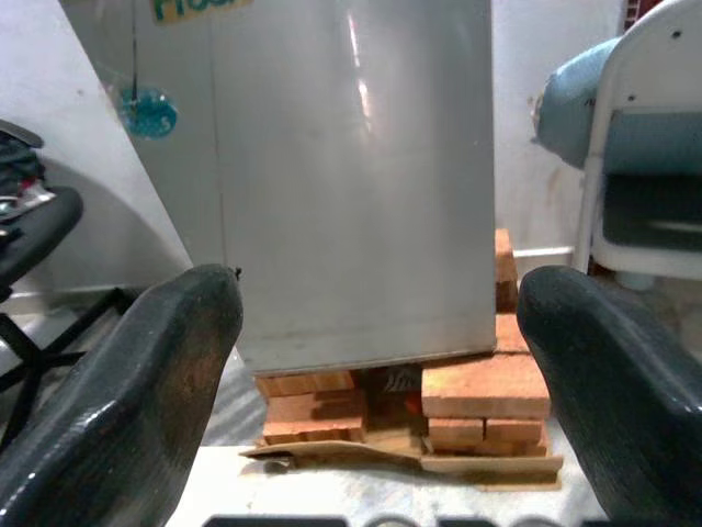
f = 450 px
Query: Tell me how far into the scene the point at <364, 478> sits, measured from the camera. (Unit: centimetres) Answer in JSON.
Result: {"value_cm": 86.5}
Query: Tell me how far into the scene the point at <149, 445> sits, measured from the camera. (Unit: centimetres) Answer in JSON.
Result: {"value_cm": 6.2}
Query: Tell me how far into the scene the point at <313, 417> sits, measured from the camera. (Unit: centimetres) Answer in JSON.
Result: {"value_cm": 91.5}
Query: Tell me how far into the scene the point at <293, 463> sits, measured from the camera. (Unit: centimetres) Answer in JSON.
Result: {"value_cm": 91.9}
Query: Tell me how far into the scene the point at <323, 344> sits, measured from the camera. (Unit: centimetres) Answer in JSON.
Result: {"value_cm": 81.6}
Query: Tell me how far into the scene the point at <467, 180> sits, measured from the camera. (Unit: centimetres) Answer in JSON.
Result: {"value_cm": 59.8}
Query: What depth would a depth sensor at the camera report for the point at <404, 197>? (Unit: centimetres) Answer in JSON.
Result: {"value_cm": 61.7}
